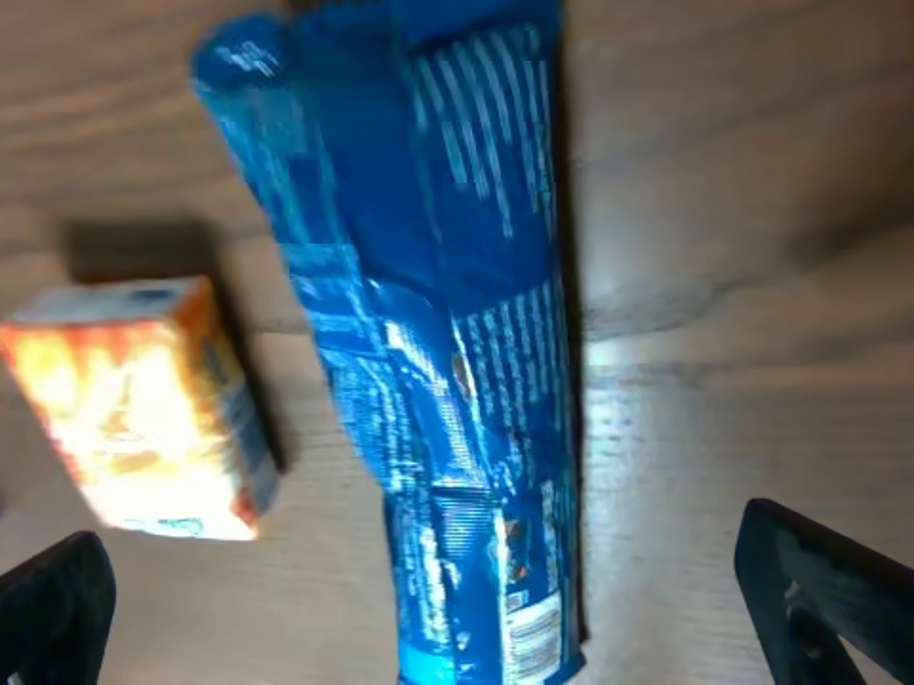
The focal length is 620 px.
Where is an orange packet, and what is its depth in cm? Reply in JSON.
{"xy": [117, 352], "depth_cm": 14.7}
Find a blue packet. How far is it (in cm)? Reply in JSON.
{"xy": [376, 97], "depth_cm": 9.6}
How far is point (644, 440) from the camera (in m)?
0.145
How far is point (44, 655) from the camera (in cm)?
8.1
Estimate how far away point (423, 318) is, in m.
0.107
